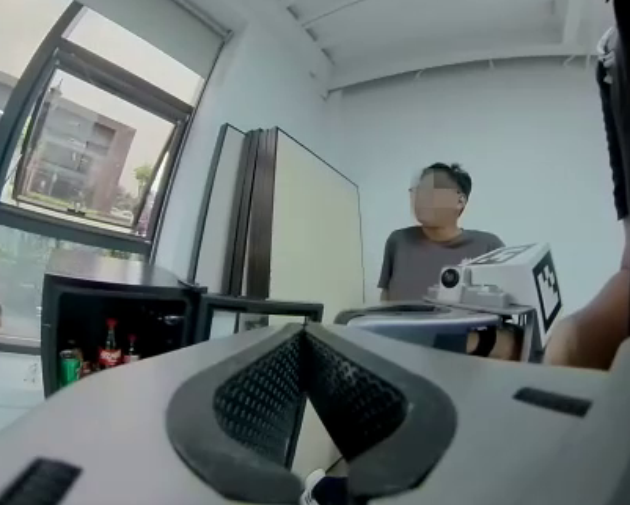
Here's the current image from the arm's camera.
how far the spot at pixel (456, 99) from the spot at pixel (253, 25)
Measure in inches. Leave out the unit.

60.2

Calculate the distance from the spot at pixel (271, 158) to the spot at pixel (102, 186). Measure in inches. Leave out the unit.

38.3

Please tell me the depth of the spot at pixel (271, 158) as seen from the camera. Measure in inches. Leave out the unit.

39.8

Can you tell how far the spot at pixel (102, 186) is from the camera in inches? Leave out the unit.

39.0

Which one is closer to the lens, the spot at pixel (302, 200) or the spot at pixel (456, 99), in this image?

spot at pixel (302, 200)

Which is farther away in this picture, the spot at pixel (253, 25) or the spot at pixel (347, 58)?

spot at pixel (347, 58)

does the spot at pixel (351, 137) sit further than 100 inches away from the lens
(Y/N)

N

